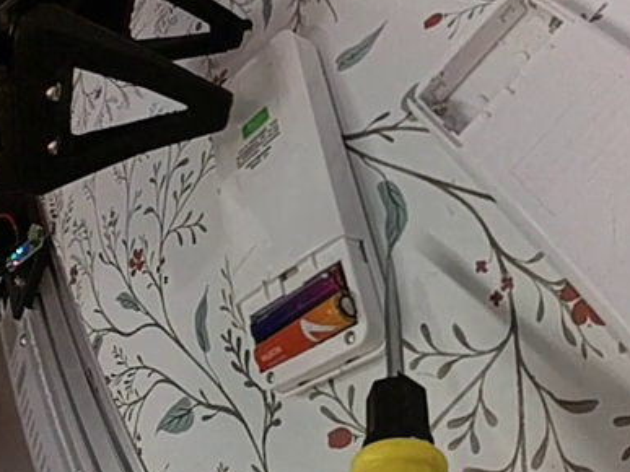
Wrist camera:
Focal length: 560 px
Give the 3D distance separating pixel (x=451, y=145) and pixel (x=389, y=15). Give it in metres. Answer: 0.083 metres
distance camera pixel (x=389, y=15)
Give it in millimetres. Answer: 204 millimetres
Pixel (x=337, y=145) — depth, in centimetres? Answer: 19.6 centimetres
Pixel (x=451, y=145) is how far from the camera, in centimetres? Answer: 14.9 centimetres
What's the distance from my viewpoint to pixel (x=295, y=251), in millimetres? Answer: 182 millimetres
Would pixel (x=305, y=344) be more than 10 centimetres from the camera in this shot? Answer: yes
